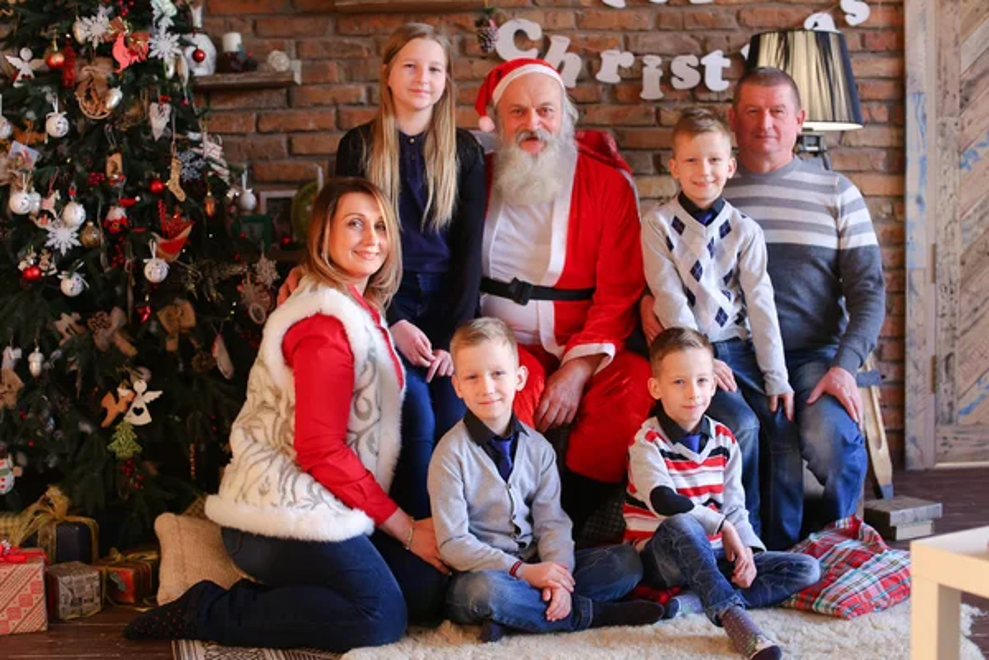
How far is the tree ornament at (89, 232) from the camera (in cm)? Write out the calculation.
Edges: (90, 220), (90, 248)
Real size ≈ 8.1 cm
Apparent size = 248 - 220 = 28 px
Focal length ≈ 1200 px
Distance from the camera = focal length * real size / apparent size = 1200 * 8.1 / 28 = 347.1 cm
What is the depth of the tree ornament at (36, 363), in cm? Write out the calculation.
Edges: (36, 345), (34, 377)
Real size ≈ 9.2 cm
Apparent size = sqrt((36 - 34)^2 + (377 - 345)^2) = 32 px
Distance from the camera = focal length * real size / apparent size = 1200 * 9.2 / 32 = 345.0 cm
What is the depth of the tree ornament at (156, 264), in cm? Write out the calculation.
Edges: (157, 243), (147, 280)
Real size ≈ 11.4 cm
Apparent size = sqrt((157 - 147)^2 + (280 - 243)^2) = 38 px
Distance from the camera = focal length * real size / apparent size = 1200 * 11.4 / 38 = 360.0 cm
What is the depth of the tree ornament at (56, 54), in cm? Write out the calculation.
Edges: (55, 39), (55, 69)
Real size ≈ 8.9 cm
Apparent size = 69 - 39 = 30 px
Distance from the camera = focal length * real size / apparent size = 1200 * 8.9 / 30 = 356.0 cm
